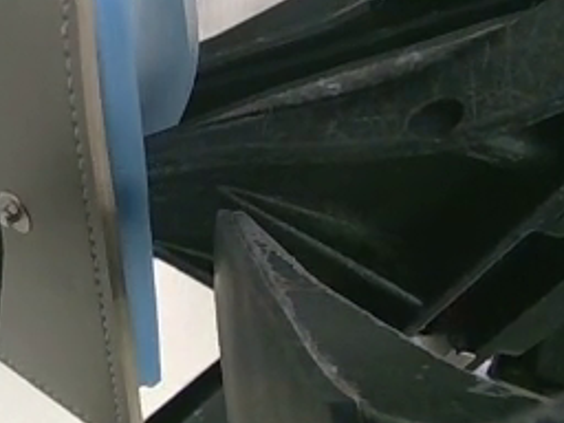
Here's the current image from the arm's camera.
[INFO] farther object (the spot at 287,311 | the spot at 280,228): The spot at 280,228.
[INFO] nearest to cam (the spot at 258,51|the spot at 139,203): The spot at 139,203.
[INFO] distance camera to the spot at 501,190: 169 mm.
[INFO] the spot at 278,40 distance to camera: 189 mm.
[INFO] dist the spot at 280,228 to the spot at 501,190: 42 mm.
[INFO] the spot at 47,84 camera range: 133 mm.
